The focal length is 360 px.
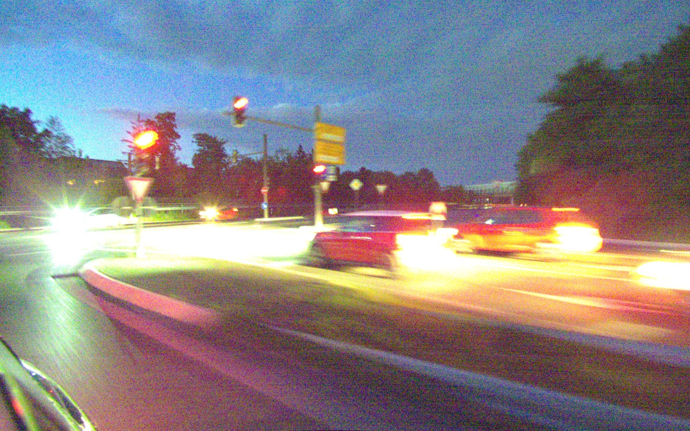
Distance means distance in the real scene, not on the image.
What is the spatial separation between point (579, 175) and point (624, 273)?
1614 centimetres

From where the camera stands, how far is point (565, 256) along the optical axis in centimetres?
908

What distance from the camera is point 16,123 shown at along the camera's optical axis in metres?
50.2

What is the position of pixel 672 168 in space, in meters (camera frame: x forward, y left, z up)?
(18.06, -16.76, 2.26)

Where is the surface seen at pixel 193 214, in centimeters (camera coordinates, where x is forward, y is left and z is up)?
(4469, 1823, -7)

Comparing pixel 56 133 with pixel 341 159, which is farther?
pixel 56 133

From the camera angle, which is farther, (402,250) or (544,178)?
(544,178)

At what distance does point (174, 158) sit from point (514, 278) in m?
70.1

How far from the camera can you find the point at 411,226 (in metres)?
7.83

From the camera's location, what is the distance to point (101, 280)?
771cm

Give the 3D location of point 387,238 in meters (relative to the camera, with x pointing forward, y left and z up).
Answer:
(7.73, -1.03, -0.50)

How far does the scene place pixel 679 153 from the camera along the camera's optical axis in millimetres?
18990

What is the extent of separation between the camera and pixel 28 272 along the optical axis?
9.01 metres

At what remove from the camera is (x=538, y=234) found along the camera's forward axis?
9.47 metres

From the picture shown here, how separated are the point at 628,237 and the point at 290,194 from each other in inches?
2082

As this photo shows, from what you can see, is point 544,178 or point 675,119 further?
point 544,178

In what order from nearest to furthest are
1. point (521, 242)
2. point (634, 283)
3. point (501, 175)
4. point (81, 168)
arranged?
point (634, 283)
point (521, 242)
point (501, 175)
point (81, 168)

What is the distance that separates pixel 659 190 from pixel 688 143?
2.89 meters

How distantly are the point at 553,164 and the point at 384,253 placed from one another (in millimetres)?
24566

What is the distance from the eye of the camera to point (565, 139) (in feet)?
75.5

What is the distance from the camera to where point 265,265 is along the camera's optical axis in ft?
32.8

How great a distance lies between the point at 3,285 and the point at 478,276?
10.0 m

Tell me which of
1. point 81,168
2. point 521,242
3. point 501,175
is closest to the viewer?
point 521,242
